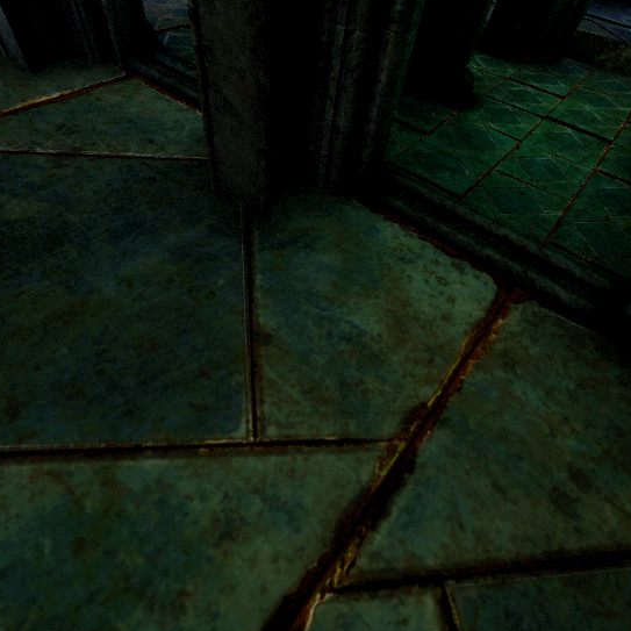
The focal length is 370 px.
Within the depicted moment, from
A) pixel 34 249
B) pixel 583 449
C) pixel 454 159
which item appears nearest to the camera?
pixel 583 449

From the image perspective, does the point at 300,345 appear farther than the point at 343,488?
Yes

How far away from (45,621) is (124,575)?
28 centimetres

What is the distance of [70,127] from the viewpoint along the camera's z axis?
3250 millimetres

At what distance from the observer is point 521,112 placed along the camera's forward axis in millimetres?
4827

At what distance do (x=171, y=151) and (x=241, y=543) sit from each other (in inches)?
119

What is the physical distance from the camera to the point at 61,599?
1329 millimetres

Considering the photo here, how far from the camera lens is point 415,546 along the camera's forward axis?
5.15ft

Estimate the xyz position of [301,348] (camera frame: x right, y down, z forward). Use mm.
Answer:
(-82, 190, 2119)

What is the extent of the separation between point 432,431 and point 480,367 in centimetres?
53

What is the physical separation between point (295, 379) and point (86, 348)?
3.74 feet

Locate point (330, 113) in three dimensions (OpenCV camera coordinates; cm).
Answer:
(10, -138, 260)

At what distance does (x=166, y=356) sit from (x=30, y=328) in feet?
2.54

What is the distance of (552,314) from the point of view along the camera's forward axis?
250 cm

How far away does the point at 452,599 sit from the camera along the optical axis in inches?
57.9

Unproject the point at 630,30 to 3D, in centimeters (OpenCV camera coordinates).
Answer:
(781, -705, 965)

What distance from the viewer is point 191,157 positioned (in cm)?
316

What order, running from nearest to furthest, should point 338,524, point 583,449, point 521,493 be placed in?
point 338,524 → point 521,493 → point 583,449

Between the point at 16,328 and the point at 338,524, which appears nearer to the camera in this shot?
the point at 338,524

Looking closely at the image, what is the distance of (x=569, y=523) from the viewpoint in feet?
5.57

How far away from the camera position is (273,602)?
4.58ft

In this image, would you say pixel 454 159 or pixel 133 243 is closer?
pixel 133 243

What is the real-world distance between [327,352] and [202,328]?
28.7 inches
